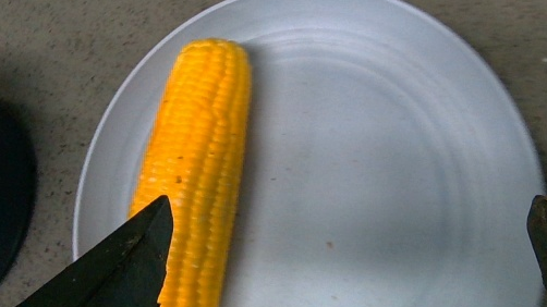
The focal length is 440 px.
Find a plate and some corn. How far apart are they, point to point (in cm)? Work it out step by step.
Plate: at (381, 250), depth ≈ 20.2 cm
Corn: at (192, 163), depth ≈ 19.3 cm
Offset across the image ≈ 9.6 cm
Depth offset = 20.2 − 19.3 = 0.9 cm
Total distance = √(offset across the image² + depth offset²) = √(9.6² + 0.9²) = 9.6 cm
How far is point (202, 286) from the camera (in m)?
0.188
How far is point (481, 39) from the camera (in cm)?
22.1
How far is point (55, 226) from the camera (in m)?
0.266
